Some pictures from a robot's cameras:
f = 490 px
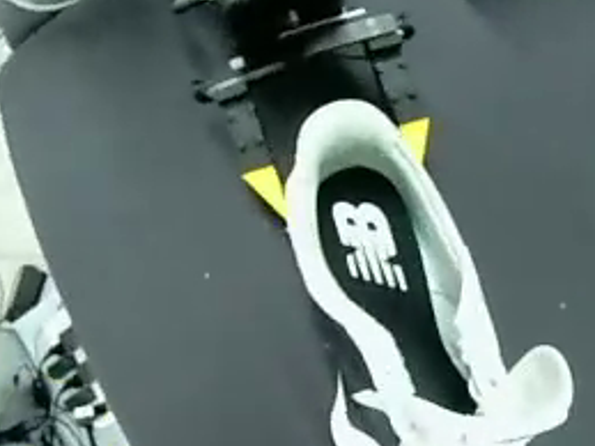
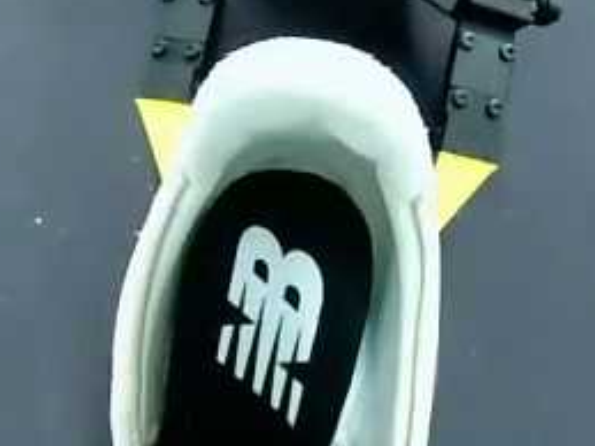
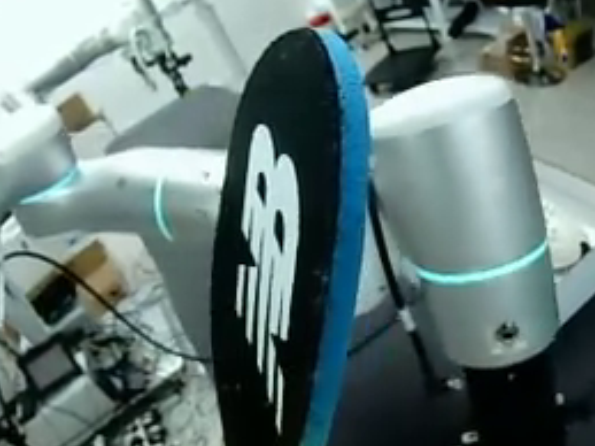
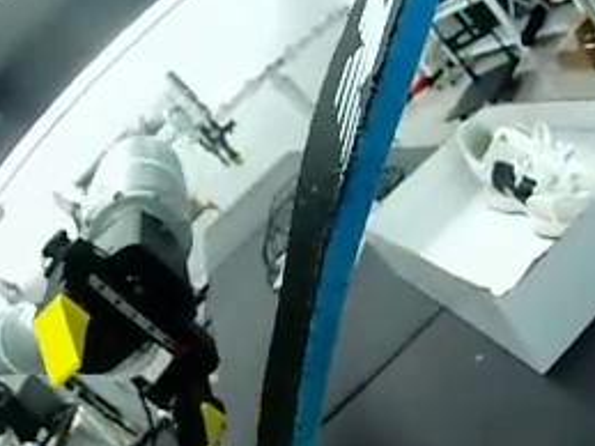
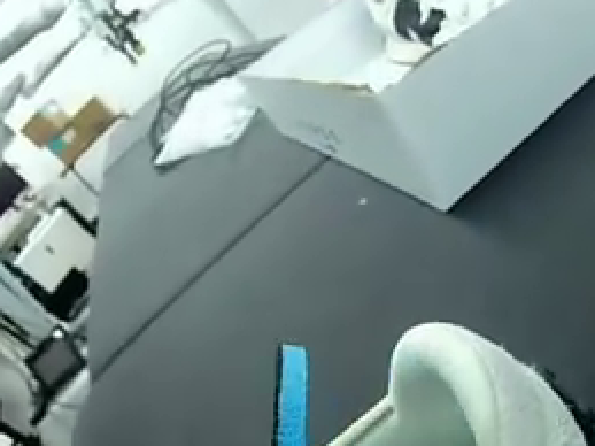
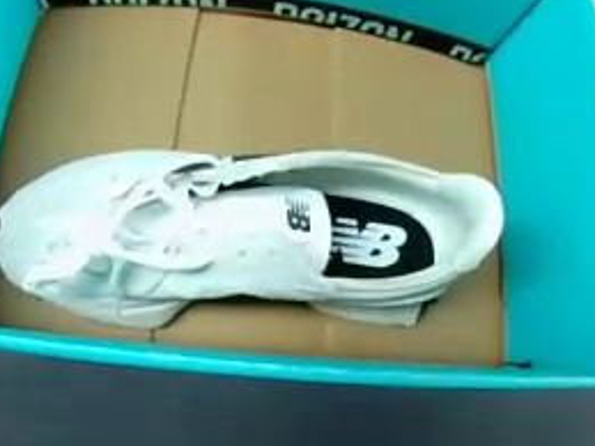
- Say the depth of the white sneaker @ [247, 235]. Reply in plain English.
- Measured from the camera, the white sneaker @ [247, 235] is 0.239 m away.
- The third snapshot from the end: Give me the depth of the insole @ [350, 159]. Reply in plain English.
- The range from the camera to the insole @ [350, 159] is 0.081 m.
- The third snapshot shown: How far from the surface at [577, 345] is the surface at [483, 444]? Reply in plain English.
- The surface at [483, 444] and the surface at [577, 345] are 0.343 m apart.
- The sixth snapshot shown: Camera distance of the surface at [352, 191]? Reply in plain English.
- Seen from the camera, the surface at [352, 191] lies at a depth of 0.290 m.
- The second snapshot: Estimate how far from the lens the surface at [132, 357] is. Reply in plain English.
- Seen from the camera, the surface at [132, 357] lies at a depth of 0.107 m.
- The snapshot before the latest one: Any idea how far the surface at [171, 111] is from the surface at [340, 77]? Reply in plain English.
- A straight line from the surface at [171, 111] to the surface at [340, 77] would be 0.537 m long.
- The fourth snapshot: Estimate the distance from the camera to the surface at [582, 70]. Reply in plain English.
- The z-distance from the camera to the surface at [582, 70] is 2.751 m.
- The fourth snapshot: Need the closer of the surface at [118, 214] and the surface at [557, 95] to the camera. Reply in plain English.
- In the comparison between the surface at [118, 214] and the surface at [557, 95], the closer to the camera is the surface at [118, 214].
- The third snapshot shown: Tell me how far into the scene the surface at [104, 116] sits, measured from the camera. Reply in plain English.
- The surface at [104, 116] appears at a camera distance of 4.225 m.
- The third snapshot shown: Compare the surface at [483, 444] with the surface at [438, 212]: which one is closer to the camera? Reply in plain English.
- The surface at [483, 444] and the surface at [438, 212] differ in depth, and the closer of them is the surface at [438, 212].
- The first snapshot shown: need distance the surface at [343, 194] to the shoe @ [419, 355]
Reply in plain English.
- The straight-line distance between the surface at [343, 194] and the shoe @ [419, 355] is 0.106 m.
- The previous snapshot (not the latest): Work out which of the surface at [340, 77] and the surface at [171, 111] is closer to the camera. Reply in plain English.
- Comparing the surface at [340, 77] and the surface at [171, 111], the smaller distance from the camera belongs to the surface at [340, 77].
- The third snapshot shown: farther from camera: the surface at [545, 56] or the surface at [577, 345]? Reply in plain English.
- For the surface at [545, 56] versus the surface at [577, 345], the deeper object is the surface at [545, 56].
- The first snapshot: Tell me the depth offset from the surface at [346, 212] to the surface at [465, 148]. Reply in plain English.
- Compared with the surface at [346, 212], the surface at [465, 148] is farther from the lens by 0.049 m.
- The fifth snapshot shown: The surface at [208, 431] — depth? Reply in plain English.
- The range from the camera to the surface at [208, 431] is 0.313 m.
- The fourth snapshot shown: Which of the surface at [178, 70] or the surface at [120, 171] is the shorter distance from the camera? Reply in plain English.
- Between the surface at [178, 70] and the surface at [120, 171], the one more in the foreground is the surface at [120, 171].
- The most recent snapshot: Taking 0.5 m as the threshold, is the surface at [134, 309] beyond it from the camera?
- no
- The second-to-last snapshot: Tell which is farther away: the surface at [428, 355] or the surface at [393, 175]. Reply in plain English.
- For the surface at [428, 355] versus the surface at [393, 175], the deeper object is the surface at [393, 175].
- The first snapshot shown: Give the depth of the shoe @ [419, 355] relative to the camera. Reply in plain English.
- The shoe @ [419, 355] lies at roughly 0.277 m from the camera.
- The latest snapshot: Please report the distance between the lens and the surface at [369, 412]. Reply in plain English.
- The surface at [369, 412] lies at roughly 0.315 m from the camera.
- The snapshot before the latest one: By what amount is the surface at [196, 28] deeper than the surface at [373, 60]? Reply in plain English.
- The distance from the camera to the surface at [196, 28] minus the distance to the surface at [373, 60] comes out to 3.276 m.
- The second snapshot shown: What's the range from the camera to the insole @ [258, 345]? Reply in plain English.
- Measured from the camera, the insole @ [258, 345] is 0.148 m away.
